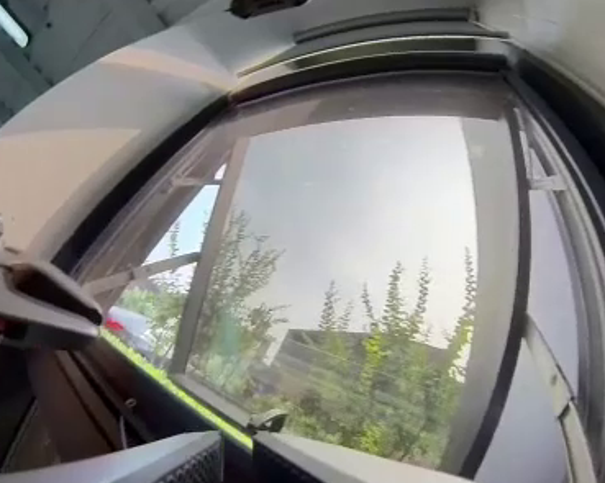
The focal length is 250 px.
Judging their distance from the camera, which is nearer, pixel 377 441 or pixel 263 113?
pixel 377 441

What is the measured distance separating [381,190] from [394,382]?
0.37 m

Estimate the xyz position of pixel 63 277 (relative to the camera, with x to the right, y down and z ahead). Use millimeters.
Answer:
(-217, 20, 162)

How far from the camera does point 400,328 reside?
43.1 centimetres

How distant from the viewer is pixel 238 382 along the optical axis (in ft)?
1.61

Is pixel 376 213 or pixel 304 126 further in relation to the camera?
pixel 304 126

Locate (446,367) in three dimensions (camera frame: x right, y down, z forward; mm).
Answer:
(256, 194, 378)

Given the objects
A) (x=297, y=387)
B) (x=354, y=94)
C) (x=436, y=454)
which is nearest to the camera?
(x=436, y=454)

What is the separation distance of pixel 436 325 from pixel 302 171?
1.466 ft

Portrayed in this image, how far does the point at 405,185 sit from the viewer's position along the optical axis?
20.85 inches

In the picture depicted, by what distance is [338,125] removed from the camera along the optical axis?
64.9 centimetres

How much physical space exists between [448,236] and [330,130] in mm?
378

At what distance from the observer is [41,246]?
0.30 m

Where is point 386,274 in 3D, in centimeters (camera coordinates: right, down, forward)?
(15.9, 5.7, 47.8)

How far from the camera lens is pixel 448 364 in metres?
0.38

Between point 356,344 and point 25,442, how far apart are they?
72.2 centimetres

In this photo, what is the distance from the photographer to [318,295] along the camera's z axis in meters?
0.51

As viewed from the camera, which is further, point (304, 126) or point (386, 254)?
point (304, 126)

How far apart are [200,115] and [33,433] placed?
2.855 ft

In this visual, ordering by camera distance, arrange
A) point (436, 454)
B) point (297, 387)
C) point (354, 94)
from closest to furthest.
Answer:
1. point (436, 454)
2. point (297, 387)
3. point (354, 94)

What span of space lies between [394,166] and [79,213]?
644mm

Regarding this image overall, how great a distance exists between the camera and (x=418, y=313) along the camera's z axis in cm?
43.1

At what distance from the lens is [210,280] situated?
0.62 metres
